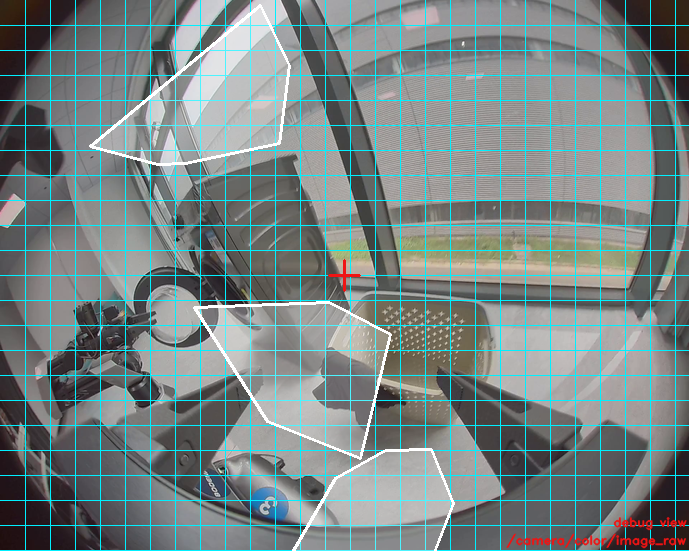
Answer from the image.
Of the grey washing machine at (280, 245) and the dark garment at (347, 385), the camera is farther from the grey washing machine.
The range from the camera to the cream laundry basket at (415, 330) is 0.59 m.
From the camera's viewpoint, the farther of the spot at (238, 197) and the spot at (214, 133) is the spot at (214, 133).
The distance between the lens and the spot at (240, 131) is 0.92 m.
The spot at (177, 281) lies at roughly 0.70 m from the camera.
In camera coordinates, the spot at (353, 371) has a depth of 0.39 m.
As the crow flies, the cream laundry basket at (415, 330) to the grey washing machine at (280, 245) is 0.53 m.
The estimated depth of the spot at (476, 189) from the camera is 0.59 m.
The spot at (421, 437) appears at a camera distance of 0.45 m.
